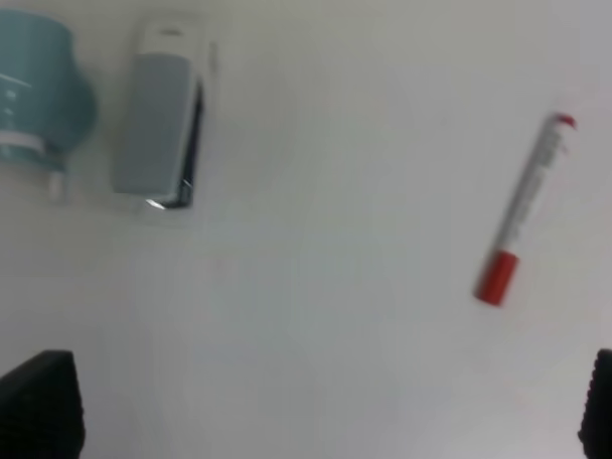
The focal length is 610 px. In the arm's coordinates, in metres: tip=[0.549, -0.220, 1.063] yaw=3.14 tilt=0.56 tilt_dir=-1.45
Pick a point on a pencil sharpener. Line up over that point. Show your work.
Pencil sharpener: pixel (35, 101)
Where the gripper would land: (346, 355)
Offset right in the image ≈ -0.180 m
Offset up in the image ≈ 0.150 m
Image right, in the arm's axes = (cos(yaw), sin(yaw)) = (cos(3.14), sin(3.14)) = (-1.000, 0.002)
Image up, in the arm's axes = (-sin(yaw), cos(yaw)) = (-0.002, -1.000)
Move = offset right * image right + offset up * image up = -0.180 * (-1.000, 0.002) + 0.150 * (-0.002, -1.000) = (0.180, -0.150) m
New position = tip + move = (0.549, -0.220) + (0.180, -0.150) = (0.729, -0.370) m
Distance to move = sqrt(0.180^2 + (-0.150)^2) = 0.234 m
Already lined up (within 0.02 m)? 0.234 >= 0.02, so no
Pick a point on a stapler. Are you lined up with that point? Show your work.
Stapler: pixel (162, 125)
Where the gripper would land: (346, 355)
Offset right in the image ≈ -0.107 m
Offset up in the image ≈ 0.137 m
Image right, in the arm's axes = (cos(yaw), sin(yaw)) = (cos(3.14), sin(3.14)) = (-1.000, 0.002)
Image up, in the arm's axes = (-sin(yaw), cos(yaw)) = (-0.002, -1.000)
Move = offset right * image right + offset up * image up = -0.107 * (-1.000, 0.002) + 0.137 * (-0.002, -1.000) = (0.107, -0.137) m
New position = tip + move = (0.549, -0.220) + (0.107, -0.137) = (0.656, -0.357) m
Distance to move = sqrt(0.107^2 + (-0.137)^2) = 0.174 m
Lined up (within 0.02 m)? 0.174 >= 0.02, so no
